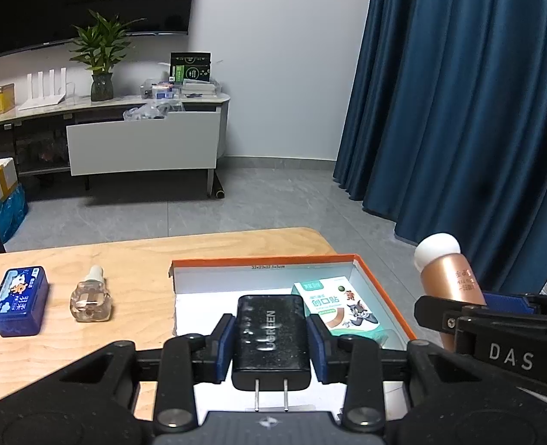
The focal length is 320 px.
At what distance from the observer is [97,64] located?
3.482 ft

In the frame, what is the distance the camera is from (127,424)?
5.0 centimetres

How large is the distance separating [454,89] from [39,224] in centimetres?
168.5

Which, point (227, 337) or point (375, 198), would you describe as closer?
point (227, 337)

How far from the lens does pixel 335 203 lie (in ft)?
5.039

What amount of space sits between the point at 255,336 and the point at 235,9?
1.583 metres

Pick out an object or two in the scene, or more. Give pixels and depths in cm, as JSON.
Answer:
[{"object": "blue case", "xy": [18, 301], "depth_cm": 25.2}, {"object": "green box", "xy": [337, 307], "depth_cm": 32.0}, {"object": "black charger", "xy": [270, 342], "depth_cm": 13.0}]

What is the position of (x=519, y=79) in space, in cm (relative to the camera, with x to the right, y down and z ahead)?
(79.3, -48.5, 73.1)

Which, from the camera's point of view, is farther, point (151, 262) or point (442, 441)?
point (151, 262)

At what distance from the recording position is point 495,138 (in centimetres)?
85.8

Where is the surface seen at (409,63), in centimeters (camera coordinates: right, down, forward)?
(56.7, -67.6, 113.9)

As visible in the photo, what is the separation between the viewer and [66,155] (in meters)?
1.144

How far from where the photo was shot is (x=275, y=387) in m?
0.120

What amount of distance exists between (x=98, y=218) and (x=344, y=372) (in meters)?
1.275

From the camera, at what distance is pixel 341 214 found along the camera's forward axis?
1445 millimetres

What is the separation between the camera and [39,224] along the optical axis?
104.4cm

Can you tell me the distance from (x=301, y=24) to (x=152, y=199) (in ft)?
3.661

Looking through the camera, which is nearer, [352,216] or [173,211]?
[173,211]
